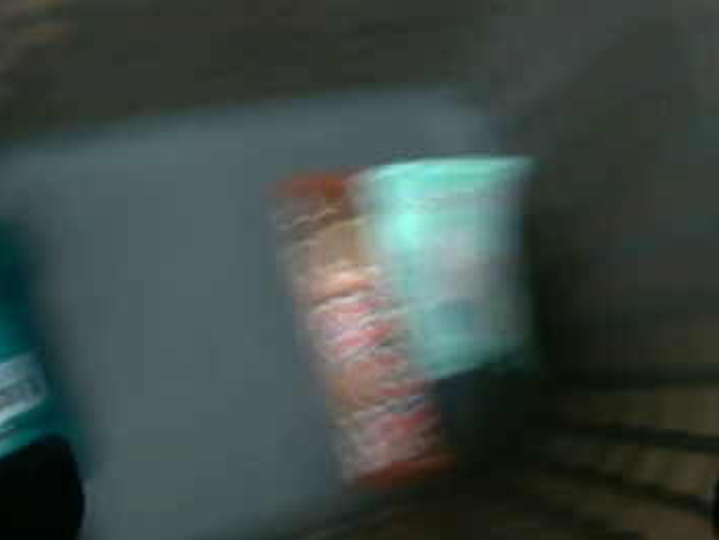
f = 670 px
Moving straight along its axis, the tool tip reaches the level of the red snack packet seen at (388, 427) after 20.3 cm.
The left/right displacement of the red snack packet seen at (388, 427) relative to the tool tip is 0.4 cm left.
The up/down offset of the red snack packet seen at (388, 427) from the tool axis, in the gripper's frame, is 17.2 cm down.
